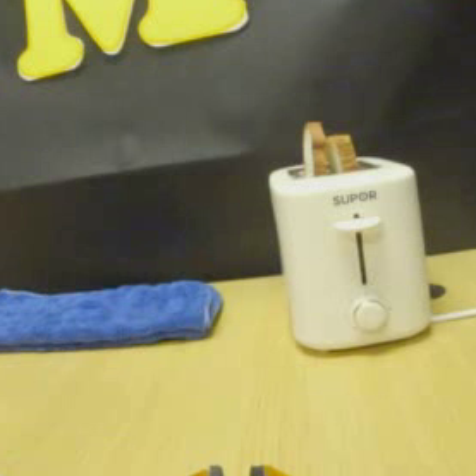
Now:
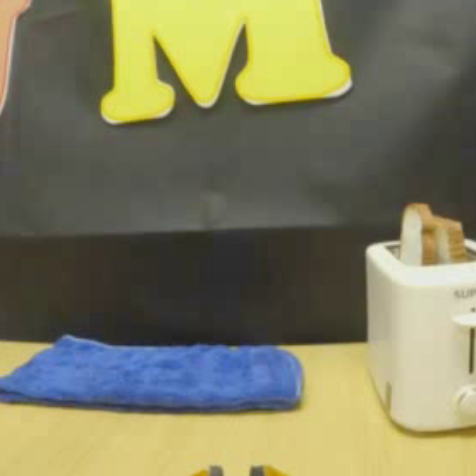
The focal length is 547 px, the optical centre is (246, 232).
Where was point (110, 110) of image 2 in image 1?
[26, 69]
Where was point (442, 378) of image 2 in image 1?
[336, 291]
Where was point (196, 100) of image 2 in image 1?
[104, 49]
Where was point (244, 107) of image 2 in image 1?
[149, 50]
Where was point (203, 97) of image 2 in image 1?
[110, 45]
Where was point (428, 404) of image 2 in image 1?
[326, 320]
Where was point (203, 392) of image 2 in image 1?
[115, 325]
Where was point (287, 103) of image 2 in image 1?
[189, 43]
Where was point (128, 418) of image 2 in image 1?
[48, 356]
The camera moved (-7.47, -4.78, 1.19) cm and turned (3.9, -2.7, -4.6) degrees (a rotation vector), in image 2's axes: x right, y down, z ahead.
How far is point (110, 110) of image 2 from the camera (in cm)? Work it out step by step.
Same point in image 1: (26, 69)
Lens distortion: too large to triangulate
Depth ~ 74.6 cm
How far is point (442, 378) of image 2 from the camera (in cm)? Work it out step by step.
Same point in image 1: (336, 291)
Lens distortion: too large to triangulate
Depth ~ 42.2 cm
